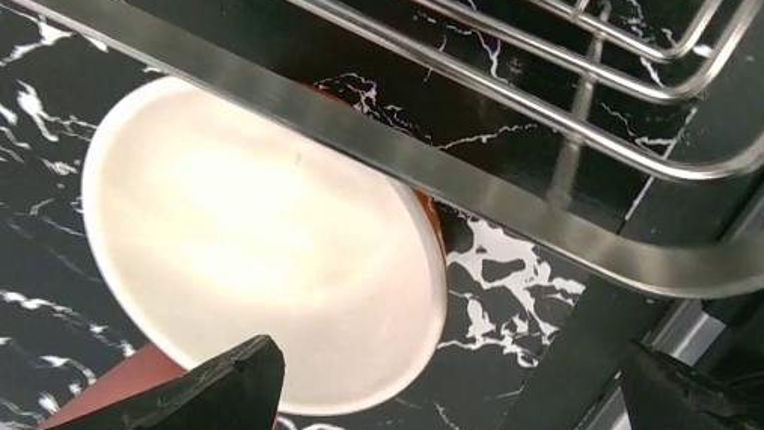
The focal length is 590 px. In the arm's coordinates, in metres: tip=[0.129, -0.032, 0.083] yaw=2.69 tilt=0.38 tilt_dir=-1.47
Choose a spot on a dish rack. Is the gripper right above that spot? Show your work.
Dish rack: at (671, 270)
Spot straight below the gripper: (499, 220)
Offset right in the picture ≈ 0.042 m
Offset up in the picture ≈ 0.047 m (as if seen from straight overhead; perspective puts the point's pixel below the landing spot)
Picture right, in the arm's axes = (cos(yaw), sin(yaw)) = (cos(2.69), sin(2.69)) = (-0.900, 0.436)
Picture up, in the arm's axes = (-sin(yaw), cos(yaw)) = (-0.436, -0.900)
Move = offset right * picture right + offset up * picture up = 0.042 * (-0.900, 0.436) + 0.047 * (-0.436, -0.900) = (-0.058, -0.024) m
Goal = tip + move = (0.129, -0.032) + (-0.058, -0.024) = (0.071, -0.056) m
Distance to move = sqrt((-0.058)^2 + (-0.024)^2) = 0.063 m
Lined up (within 0.02 m)? 0.063 >= 0.02, so no
